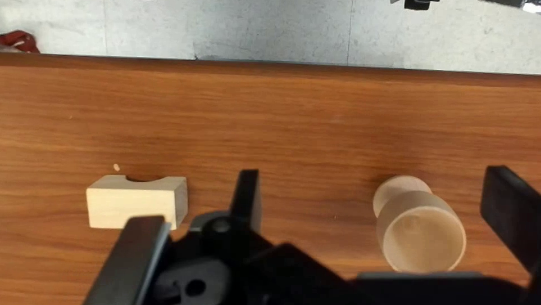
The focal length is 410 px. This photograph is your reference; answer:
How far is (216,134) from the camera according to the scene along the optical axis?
0.995 feet

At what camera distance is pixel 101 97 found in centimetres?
30.4

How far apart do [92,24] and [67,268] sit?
849 millimetres

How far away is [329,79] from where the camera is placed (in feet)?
0.929

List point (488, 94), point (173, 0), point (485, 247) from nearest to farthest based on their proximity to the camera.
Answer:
point (488, 94) → point (485, 247) → point (173, 0)

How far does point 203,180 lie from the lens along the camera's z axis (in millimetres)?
314

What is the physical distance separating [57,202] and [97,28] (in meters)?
0.830

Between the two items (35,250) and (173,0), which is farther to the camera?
(173,0)

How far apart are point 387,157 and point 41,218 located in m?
0.265

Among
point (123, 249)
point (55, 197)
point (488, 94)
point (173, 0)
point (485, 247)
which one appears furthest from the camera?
point (173, 0)

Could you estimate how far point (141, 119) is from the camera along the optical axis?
306 millimetres

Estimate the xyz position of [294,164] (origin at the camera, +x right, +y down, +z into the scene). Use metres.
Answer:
(0.018, 0.009, 0.303)

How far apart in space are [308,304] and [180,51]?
1014 millimetres

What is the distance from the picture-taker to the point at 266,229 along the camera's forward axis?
319mm

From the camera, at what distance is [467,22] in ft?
3.009

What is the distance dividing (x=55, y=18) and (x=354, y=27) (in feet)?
2.392

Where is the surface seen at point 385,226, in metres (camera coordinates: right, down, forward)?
(0.067, 0.043, 0.237)

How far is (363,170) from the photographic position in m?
0.298

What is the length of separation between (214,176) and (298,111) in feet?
0.262

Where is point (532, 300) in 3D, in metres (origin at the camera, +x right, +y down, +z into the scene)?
(0.049, 0.028, 0.075)

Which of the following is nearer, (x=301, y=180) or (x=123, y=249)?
(x=123, y=249)

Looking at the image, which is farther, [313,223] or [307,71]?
[313,223]

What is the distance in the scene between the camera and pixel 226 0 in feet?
3.237
